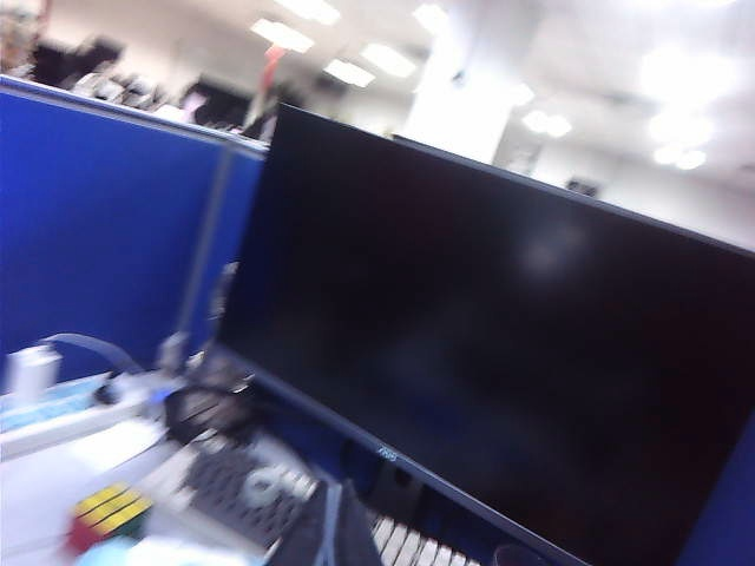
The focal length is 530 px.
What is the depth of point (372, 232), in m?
0.649
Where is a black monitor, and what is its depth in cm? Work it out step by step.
Location: (507, 355)
Opposite edges: (447, 481), (542, 185)
Size in the image = sqrt((542 - 447)**2 + (481 - 185)**2) = 311 px
True size ~ 34.7 cm
Distance from the camera = focal length * true size / size in the image = 530 * 34.7 / 311 = 59.1 cm
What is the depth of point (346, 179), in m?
0.663
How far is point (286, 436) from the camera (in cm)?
89.7
